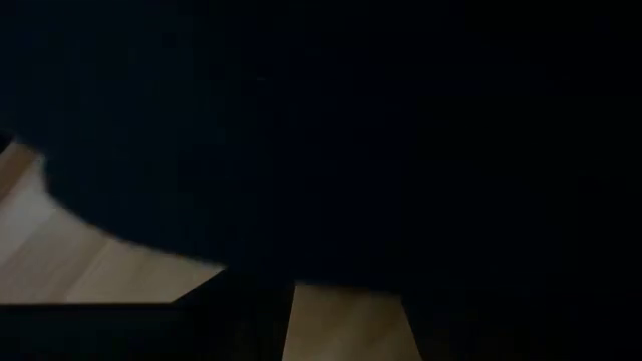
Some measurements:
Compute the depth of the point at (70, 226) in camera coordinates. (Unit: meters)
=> The point at (70, 226) sits 0.126 meters from the camera.
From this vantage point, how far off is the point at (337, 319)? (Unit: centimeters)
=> The camera sees the point at (337, 319) at a depth of 10.5 centimeters.
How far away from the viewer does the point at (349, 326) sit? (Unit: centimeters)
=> Seen from the camera, the point at (349, 326) lies at a depth of 10.5 centimeters.
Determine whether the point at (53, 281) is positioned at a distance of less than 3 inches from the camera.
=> Nope
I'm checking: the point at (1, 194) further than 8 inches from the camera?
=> Nope
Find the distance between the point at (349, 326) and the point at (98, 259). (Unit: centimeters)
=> The distance separating the point at (349, 326) and the point at (98, 259) is roughly 9.6 centimeters.
